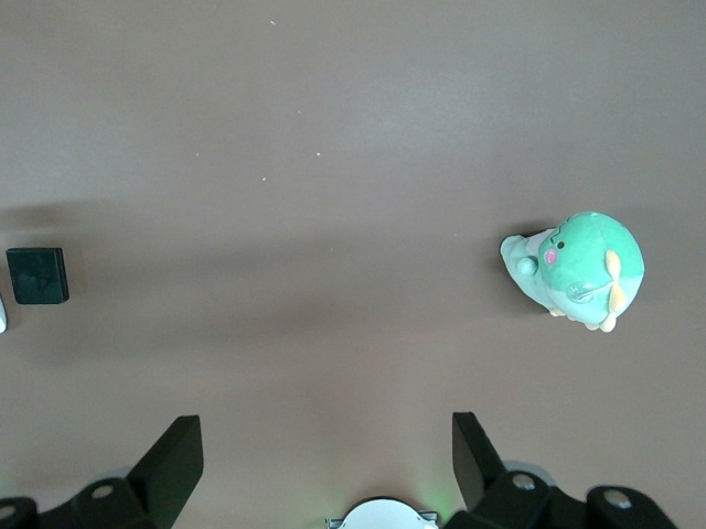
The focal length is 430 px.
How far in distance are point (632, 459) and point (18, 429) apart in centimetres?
100.9

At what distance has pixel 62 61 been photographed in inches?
22.37

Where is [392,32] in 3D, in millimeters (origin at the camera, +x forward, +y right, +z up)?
(554, 48, 306)

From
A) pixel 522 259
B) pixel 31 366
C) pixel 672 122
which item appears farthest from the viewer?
pixel 31 366

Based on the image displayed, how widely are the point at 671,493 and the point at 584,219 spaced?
22.43 inches

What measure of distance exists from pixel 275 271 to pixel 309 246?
2.52 inches

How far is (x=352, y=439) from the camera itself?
690 millimetres

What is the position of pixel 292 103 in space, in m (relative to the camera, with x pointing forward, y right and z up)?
(0.576, -0.085, 0.221)

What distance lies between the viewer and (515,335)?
0.646 metres

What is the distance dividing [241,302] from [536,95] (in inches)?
20.00

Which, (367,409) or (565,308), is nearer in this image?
(565,308)

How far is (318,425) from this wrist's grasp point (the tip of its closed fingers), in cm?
56.0

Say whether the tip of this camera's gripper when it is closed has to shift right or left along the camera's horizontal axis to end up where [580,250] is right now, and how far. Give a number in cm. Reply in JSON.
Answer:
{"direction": "right", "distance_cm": 24.8}

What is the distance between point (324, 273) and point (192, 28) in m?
0.374

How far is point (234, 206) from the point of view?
609mm

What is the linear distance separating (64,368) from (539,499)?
0.770 metres

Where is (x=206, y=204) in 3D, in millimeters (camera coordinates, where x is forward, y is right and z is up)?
(608, -212, 88)

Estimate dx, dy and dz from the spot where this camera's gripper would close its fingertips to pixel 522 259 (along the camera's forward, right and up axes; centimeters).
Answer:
(36.7, 21.9, 6.8)

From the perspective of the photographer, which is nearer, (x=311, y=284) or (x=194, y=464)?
(x=194, y=464)

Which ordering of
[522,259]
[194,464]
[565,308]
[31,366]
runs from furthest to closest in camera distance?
[31,366]
[522,259]
[565,308]
[194,464]

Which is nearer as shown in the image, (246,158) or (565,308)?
(565,308)

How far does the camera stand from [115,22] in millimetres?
556

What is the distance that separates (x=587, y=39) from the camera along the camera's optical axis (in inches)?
21.73

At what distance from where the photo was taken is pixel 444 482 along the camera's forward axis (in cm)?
70.6

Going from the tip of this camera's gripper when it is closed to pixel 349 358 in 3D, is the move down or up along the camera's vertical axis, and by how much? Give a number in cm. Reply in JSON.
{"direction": "down", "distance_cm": 8.3}

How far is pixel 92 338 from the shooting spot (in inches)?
25.90

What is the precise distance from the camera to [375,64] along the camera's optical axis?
56.3cm
